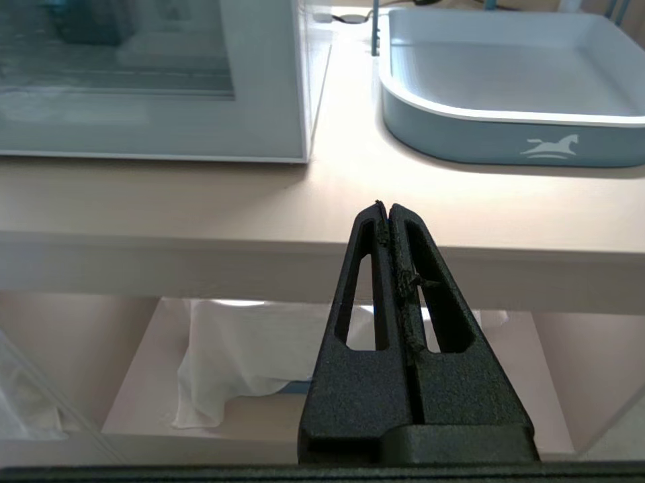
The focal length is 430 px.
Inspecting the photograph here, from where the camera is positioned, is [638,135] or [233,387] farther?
[233,387]

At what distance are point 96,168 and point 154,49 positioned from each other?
0.150 meters

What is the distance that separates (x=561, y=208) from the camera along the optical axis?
1.326 feet

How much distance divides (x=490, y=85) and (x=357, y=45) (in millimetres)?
226

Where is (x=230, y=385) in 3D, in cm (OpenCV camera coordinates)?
(-15.7, 24.7, 76.1)

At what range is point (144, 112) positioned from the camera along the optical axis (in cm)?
42.2

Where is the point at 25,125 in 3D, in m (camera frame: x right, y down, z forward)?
(-0.288, -0.113, 0.443)

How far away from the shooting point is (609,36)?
0.603 meters

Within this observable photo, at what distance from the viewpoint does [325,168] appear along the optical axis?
0.460 metres

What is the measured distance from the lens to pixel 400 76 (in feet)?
2.005

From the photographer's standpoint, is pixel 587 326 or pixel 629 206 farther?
pixel 587 326

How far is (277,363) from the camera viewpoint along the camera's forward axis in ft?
2.363

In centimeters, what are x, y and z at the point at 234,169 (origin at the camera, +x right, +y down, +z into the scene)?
(-9.0, -7.4, 45.9)

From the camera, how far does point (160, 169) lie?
0.461 m

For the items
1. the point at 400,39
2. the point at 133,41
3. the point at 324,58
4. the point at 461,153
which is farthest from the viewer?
the point at 400,39

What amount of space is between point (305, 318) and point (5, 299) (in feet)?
1.247

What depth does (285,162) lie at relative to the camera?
17.45 inches

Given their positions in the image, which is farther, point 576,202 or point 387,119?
point 387,119

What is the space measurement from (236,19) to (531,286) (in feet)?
1.151

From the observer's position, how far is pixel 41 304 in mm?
623

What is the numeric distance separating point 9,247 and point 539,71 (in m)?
0.685

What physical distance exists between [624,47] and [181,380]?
0.870 meters

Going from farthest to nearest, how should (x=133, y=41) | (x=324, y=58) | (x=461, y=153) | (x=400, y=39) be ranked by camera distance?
(x=400, y=39)
(x=324, y=58)
(x=461, y=153)
(x=133, y=41)
